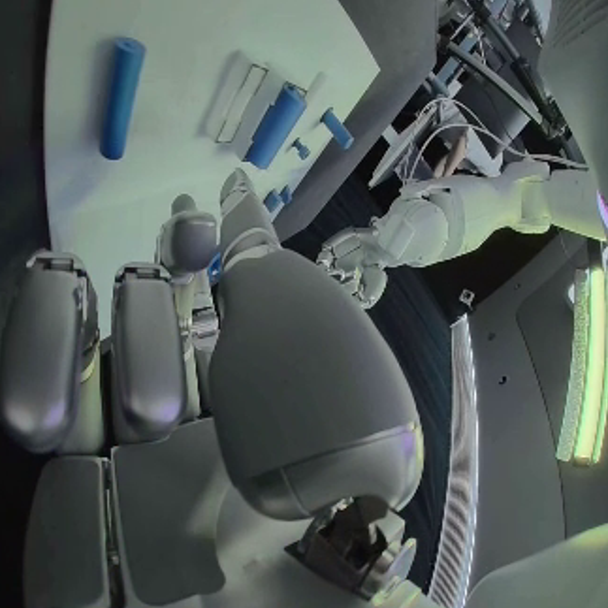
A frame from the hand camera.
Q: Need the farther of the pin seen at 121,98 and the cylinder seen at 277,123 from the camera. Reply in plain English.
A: When the pin seen at 121,98 and the cylinder seen at 277,123 are compared by camera distance, the farther is the cylinder.
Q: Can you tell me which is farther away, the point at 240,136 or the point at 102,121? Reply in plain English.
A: Of the point at 240,136 and the point at 102,121, the one farther from the camera is the point at 240,136.
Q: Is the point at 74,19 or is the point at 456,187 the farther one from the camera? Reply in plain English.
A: Between the point at 74,19 and the point at 456,187, the greater distance from the camera belongs to the point at 456,187.
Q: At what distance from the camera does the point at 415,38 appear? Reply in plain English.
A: From the lens, the point at 415,38 is about 32.3 cm away.
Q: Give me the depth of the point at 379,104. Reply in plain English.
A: Measured from the camera, the point at 379,104 is 44.9 cm away.
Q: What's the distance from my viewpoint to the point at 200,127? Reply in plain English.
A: From the lens, the point at 200,127 is about 15.0 cm away.
